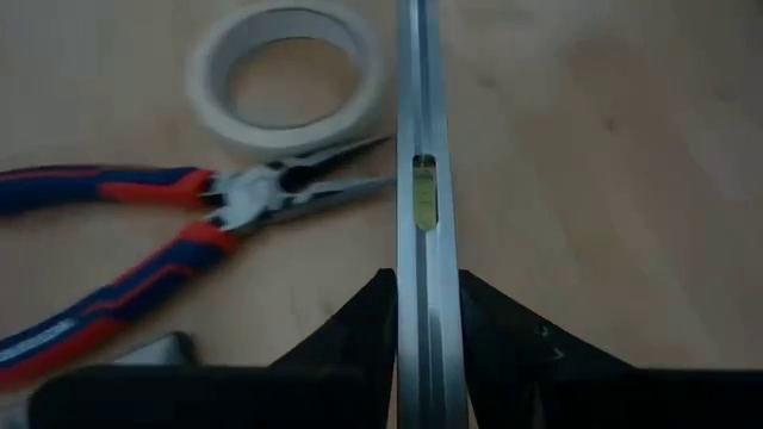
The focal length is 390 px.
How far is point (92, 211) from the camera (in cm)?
18.2
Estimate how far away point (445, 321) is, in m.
0.088
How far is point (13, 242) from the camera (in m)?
0.175
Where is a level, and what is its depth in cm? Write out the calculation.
Pixel: (428, 203)
Opposite edges: (398, 214), (452, 213)
Apparent span = √((452 − 398)² + (214 − 213)²) = 54 px
Actual span ≈ 1.4 cm
Depth = focal length × actual span ÷ apparent span = 390 × 1.4 ÷ 54 = 10.1 cm
